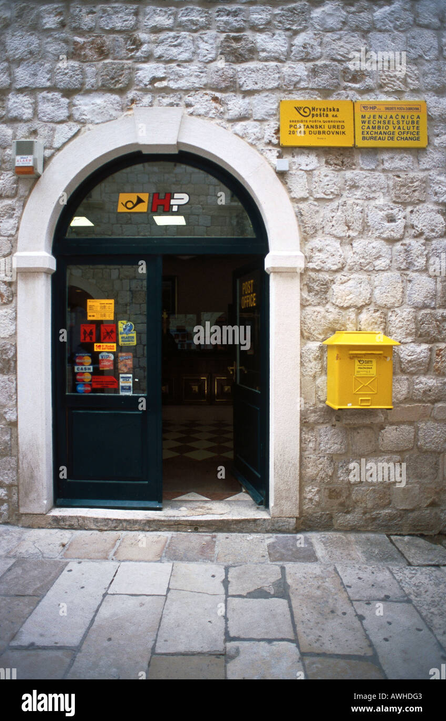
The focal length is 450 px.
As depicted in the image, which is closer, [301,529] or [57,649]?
[57,649]

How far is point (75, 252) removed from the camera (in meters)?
3.82

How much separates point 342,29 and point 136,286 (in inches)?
104

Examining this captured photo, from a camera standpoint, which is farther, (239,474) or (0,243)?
(239,474)

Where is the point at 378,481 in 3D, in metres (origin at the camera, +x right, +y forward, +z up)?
(1.27, 3.67, -0.98)

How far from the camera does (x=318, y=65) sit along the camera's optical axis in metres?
3.61

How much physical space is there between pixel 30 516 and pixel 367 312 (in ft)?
10.5

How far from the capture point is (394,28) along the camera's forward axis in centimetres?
361

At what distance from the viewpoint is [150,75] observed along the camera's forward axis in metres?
3.62

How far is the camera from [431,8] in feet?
11.8

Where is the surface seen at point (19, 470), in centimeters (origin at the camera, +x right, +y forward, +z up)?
(-166, 369, -90)

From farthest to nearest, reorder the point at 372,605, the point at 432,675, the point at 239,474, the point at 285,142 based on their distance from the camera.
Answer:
1. the point at 239,474
2. the point at 285,142
3. the point at 372,605
4. the point at 432,675

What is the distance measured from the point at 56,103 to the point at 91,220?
0.93 meters

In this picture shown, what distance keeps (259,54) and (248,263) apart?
66.0 inches

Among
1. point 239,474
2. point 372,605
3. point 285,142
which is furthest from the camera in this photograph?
point 239,474

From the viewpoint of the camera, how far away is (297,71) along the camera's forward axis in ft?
11.8

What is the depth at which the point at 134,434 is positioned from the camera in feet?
12.8

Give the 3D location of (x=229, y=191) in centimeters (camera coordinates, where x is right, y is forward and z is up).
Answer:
(6, 388, 146)

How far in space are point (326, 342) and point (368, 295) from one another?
1.82ft

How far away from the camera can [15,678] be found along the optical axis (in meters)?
2.09

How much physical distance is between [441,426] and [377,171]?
6.97 ft

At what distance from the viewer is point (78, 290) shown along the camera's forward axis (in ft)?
12.7
